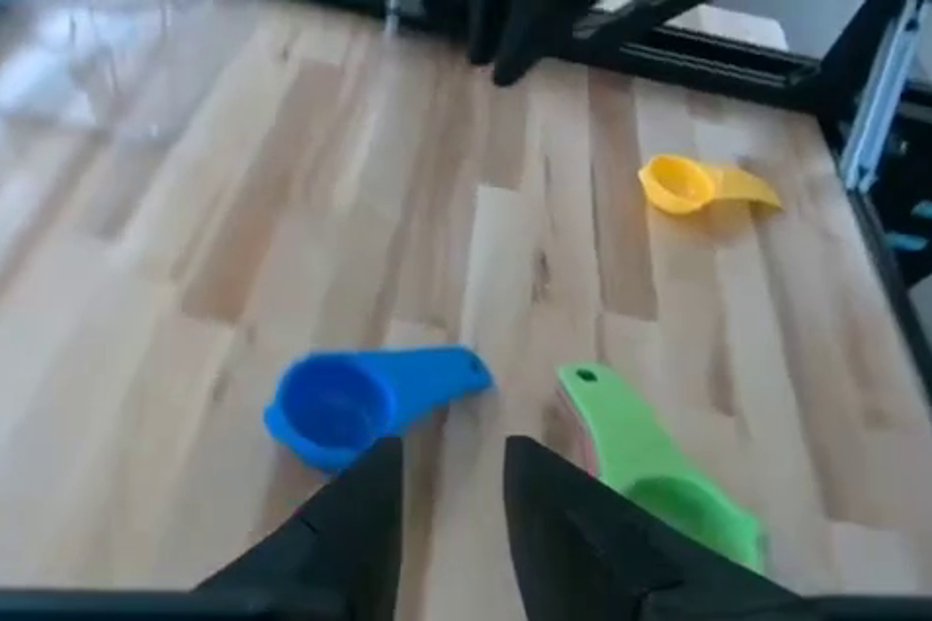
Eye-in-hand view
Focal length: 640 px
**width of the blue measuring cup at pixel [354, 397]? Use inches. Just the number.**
2.1

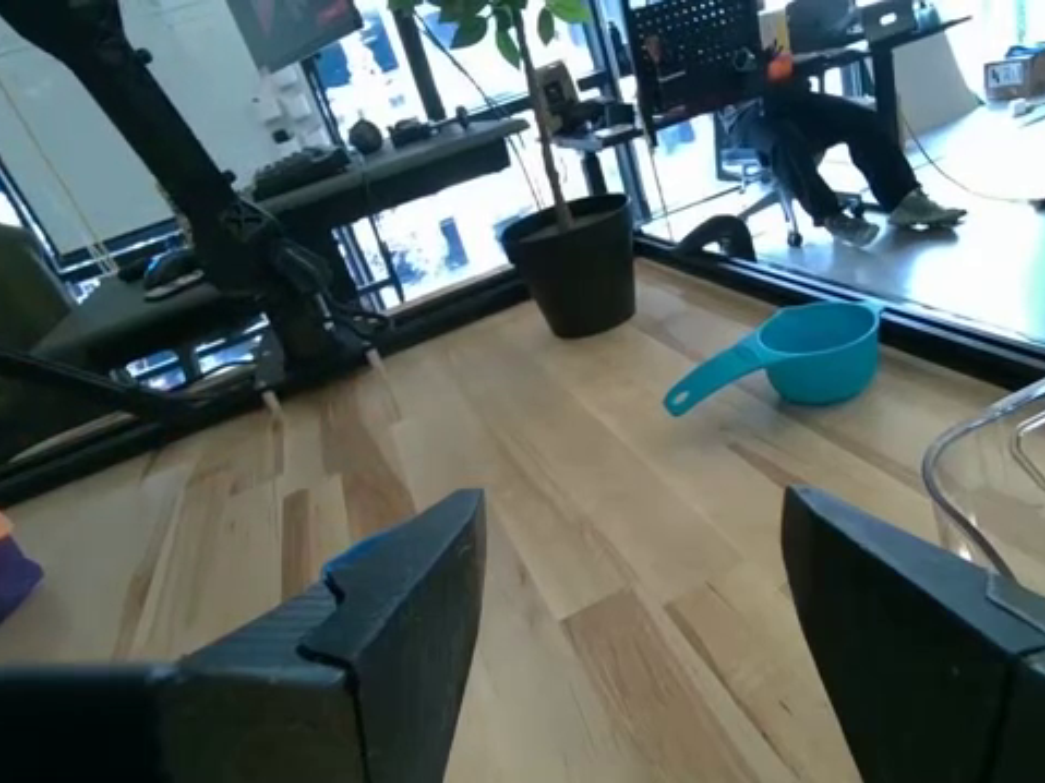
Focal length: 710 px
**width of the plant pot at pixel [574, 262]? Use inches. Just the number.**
3.9

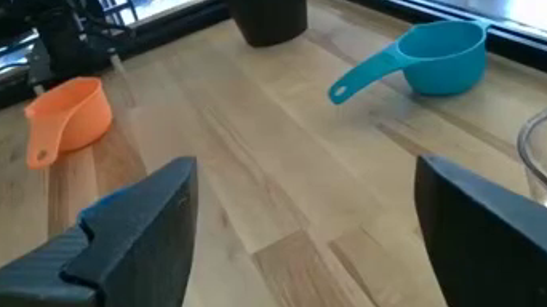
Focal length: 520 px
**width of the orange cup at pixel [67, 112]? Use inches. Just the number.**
3.3

